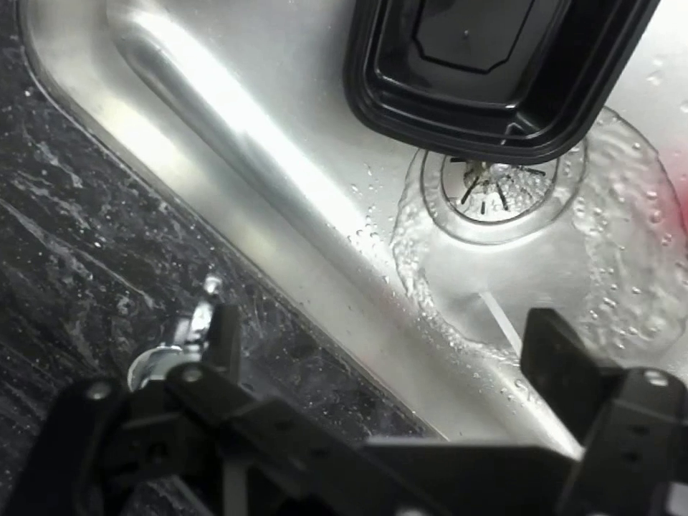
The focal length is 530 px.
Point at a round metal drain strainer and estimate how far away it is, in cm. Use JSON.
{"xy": [492, 201], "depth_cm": 38.4}
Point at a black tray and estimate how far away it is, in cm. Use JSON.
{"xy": [479, 76], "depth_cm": 33.6}
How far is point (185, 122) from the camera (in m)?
0.32
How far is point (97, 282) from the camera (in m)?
0.25
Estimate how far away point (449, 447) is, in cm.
9.6
